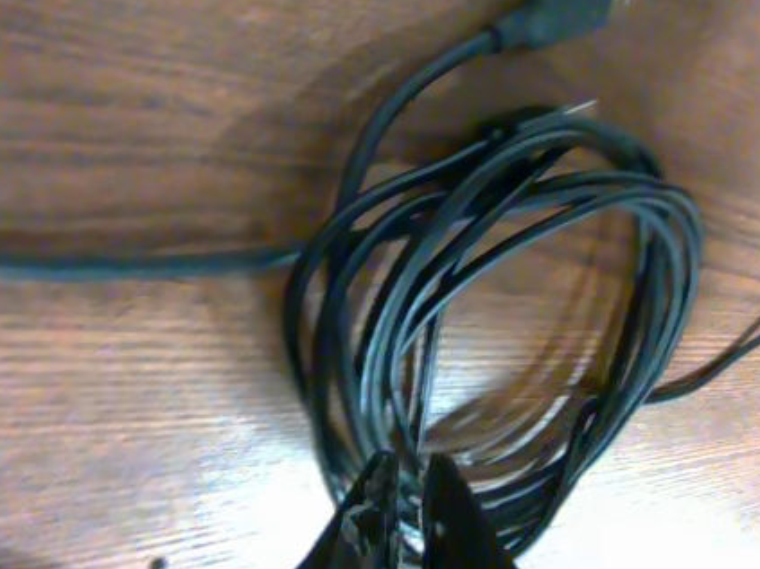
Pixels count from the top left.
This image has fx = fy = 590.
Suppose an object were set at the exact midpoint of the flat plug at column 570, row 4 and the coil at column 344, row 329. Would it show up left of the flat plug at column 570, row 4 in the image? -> Yes
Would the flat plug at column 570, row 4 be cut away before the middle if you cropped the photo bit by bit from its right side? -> Yes
